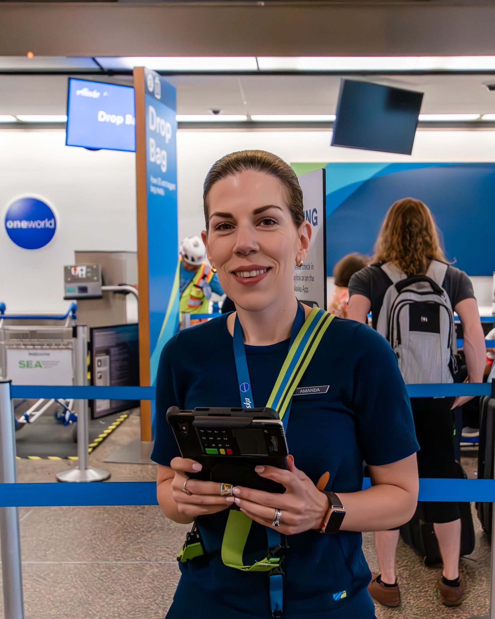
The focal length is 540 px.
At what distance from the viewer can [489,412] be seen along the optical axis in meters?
2.25

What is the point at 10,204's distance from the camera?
26.9 feet

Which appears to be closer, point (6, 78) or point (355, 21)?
point (355, 21)

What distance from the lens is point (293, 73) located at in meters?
5.94

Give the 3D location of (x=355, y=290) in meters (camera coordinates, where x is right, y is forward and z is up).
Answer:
(0.53, 2.65, 0.09)

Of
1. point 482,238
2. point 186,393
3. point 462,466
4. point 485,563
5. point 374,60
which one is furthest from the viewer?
point 482,238

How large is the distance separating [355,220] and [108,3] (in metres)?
4.59

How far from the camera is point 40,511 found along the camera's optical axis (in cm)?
359

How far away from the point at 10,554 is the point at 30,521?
5.96 ft

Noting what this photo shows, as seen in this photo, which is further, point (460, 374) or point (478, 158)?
point (478, 158)

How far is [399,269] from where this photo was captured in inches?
101

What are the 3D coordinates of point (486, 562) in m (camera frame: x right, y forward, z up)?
(1.30, 2.93, -1.37)

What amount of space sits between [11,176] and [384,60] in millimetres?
5725

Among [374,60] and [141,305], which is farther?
[374,60]

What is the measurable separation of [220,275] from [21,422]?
5.01 meters

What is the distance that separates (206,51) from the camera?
4.76 m

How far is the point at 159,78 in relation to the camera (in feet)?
15.5

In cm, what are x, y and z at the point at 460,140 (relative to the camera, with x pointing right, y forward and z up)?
(313, 792, 249)

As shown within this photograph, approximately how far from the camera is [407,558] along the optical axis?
2.98 meters

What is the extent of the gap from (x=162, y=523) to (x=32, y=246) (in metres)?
6.00

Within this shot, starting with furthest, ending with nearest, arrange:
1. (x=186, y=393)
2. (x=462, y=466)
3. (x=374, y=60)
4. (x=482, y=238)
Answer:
(x=482, y=238) > (x=374, y=60) > (x=462, y=466) > (x=186, y=393)

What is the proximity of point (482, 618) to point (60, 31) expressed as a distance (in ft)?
17.1

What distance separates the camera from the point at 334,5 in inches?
174
